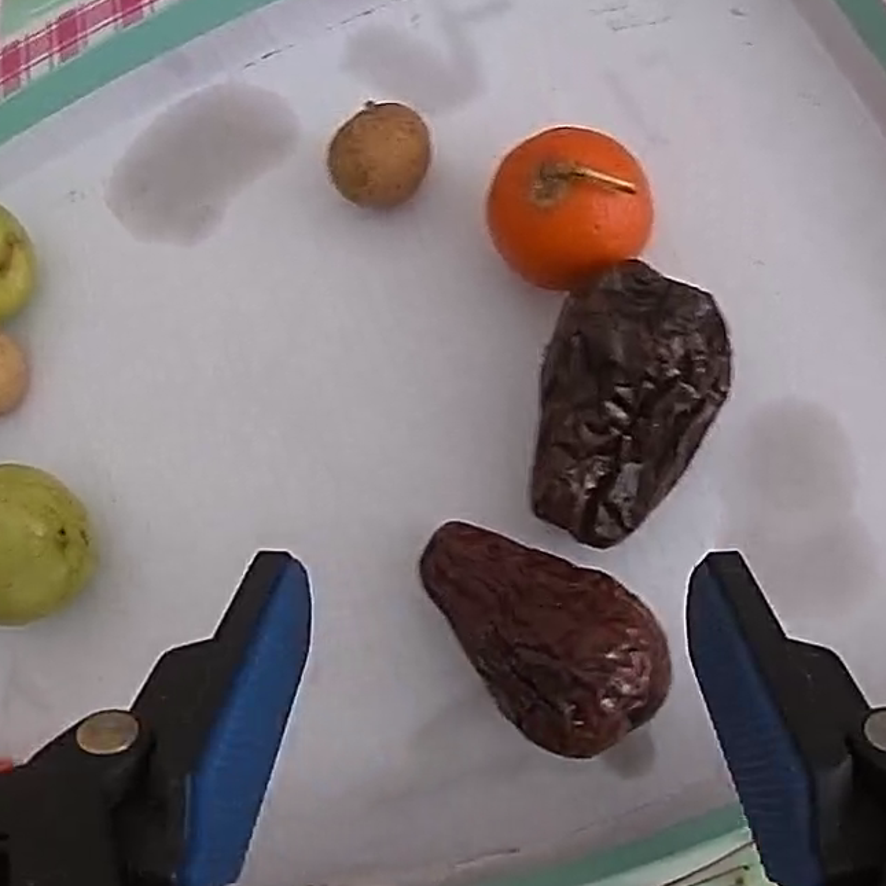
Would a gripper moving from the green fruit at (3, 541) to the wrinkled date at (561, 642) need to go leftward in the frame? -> No.
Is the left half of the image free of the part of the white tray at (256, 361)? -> No.
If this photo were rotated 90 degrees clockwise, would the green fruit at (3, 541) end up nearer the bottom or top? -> Top.
